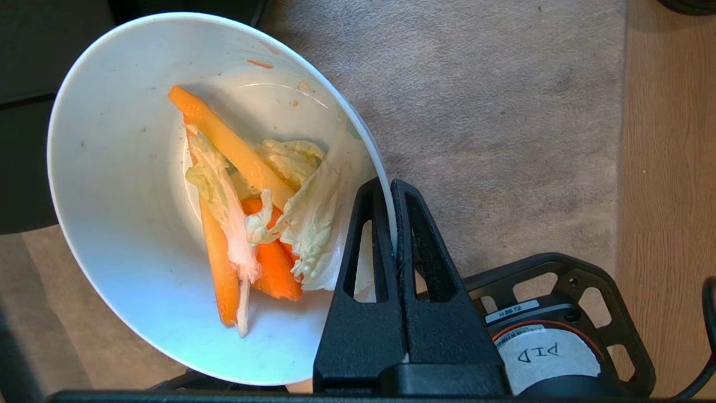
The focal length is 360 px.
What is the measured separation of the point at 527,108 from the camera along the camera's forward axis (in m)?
0.707

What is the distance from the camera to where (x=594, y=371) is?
211 millimetres

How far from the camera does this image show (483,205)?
77.2cm

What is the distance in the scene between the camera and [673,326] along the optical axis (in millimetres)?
805

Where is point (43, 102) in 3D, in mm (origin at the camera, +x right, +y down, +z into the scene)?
(-329, -105, 370)

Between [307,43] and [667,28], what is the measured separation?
0.662 m

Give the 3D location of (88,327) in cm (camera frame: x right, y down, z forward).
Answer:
(-78.6, 35.7, 103.0)

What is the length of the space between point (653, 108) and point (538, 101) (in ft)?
0.688

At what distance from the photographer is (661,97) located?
670 mm

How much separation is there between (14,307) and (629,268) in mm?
1644

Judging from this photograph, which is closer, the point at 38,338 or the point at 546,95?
the point at 546,95

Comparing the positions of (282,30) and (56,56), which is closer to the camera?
(56,56)

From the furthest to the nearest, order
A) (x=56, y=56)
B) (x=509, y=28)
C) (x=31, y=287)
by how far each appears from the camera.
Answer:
1. (x=31, y=287)
2. (x=509, y=28)
3. (x=56, y=56)

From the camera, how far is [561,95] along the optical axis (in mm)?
692

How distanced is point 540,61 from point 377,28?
318mm

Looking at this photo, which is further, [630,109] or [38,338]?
[38,338]

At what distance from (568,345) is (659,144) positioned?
2.230 feet

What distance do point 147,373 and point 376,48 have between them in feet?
3.591

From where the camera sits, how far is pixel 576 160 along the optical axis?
28.52 inches

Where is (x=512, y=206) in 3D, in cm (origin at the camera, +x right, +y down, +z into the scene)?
(32.5, 0.6, 76.6)

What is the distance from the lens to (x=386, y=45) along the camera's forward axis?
2.326 ft

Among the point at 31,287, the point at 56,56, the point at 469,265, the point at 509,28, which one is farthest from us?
the point at 31,287

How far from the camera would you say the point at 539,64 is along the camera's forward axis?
2.233 ft
